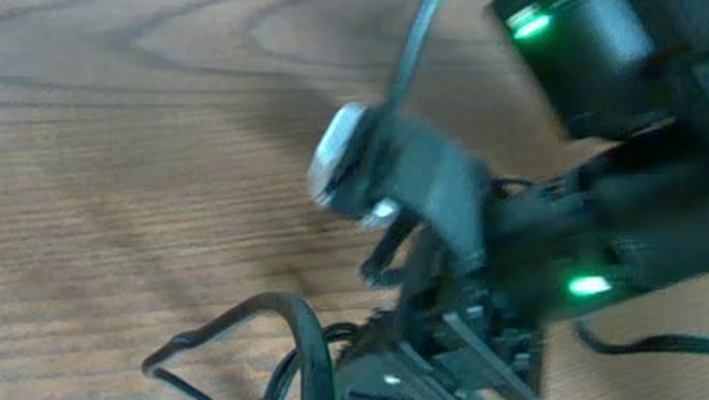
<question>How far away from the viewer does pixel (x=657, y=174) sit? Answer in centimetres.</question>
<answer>21.7 centimetres.</answer>
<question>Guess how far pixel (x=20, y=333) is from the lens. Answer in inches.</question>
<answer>13.7 inches.</answer>
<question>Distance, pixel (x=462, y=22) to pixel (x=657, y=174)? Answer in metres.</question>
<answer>0.375 metres.</answer>
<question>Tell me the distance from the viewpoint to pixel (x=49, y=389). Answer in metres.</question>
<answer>0.343 metres.</answer>
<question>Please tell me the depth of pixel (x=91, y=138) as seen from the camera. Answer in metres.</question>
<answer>0.405 metres.</answer>
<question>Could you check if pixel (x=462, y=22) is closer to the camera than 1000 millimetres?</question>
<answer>Yes.</answer>
